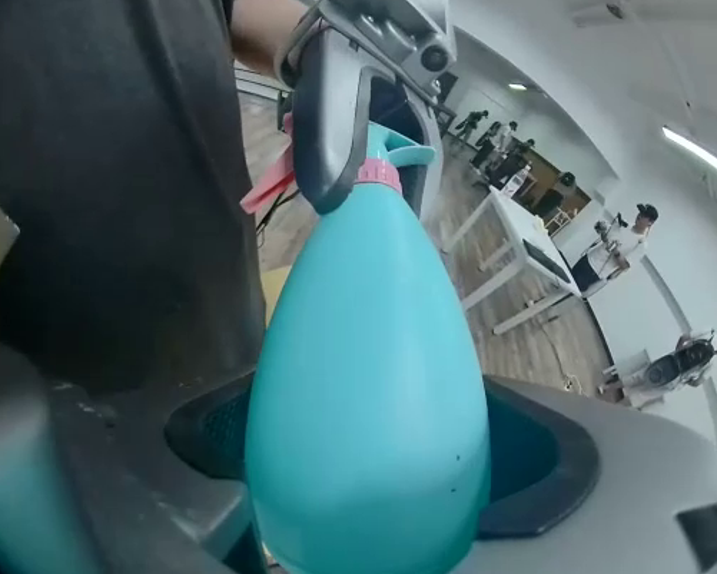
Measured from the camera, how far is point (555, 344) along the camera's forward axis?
6.379ft

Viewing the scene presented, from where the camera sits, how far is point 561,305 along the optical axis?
2476mm

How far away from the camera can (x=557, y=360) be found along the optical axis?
1809 mm

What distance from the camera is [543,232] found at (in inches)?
52.28

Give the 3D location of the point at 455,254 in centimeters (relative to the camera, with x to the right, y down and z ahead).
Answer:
(103.8, -33.9, 215.4)

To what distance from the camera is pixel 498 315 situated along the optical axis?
186.6cm

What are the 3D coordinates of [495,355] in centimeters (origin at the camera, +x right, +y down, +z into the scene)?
(112.3, 59.7, 158.4)

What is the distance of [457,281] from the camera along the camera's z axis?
1.92 metres

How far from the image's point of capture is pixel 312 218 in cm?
175.2

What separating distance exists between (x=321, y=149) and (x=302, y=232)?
1.65 m

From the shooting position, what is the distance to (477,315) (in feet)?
5.81

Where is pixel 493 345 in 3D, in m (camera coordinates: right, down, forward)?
(1.124, 0.523, 1.633)

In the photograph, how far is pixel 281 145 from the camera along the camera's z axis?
2316mm
